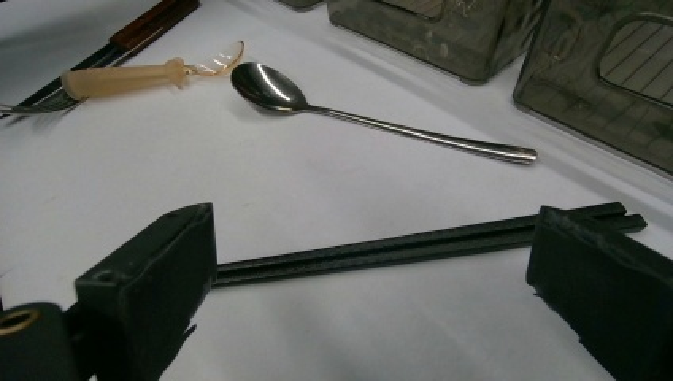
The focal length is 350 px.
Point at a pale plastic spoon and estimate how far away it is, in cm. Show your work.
Pixel: (105, 81)
Edge pixels: (66, 89), (240, 58)
Size in pixels = √((240 − 66)² + (89 − 58)²) = 177 px
Physical size ≈ 12.0 cm
Distance = focal length × physical size / size in pixels = 350 × 12.0 / 177 = 23.7 cm
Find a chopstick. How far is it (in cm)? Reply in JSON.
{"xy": [503, 234], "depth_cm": 14.6}
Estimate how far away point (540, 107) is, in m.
0.189
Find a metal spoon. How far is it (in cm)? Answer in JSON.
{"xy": [262, 84], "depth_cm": 21.1}
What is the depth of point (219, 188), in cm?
18.2
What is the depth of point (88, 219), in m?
0.177
